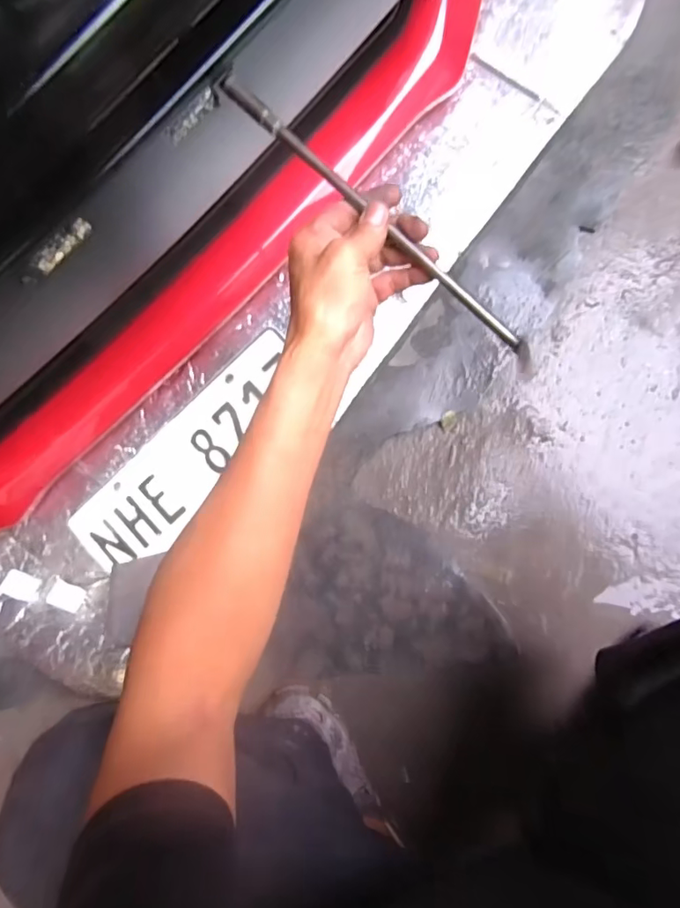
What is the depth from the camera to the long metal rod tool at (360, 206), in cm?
39.2
